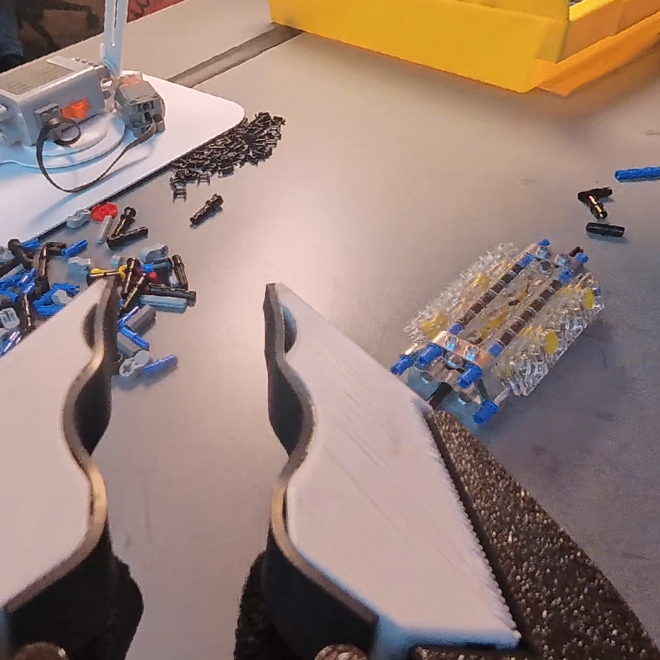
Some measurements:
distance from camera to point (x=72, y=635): 6.5 centimeters
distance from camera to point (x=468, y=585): 7.2 centimeters
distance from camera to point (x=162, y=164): 36.5 centimeters
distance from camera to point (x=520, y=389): 23.2 centimeters
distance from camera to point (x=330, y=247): 31.7 centimeters
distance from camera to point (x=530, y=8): 40.7 centimeters
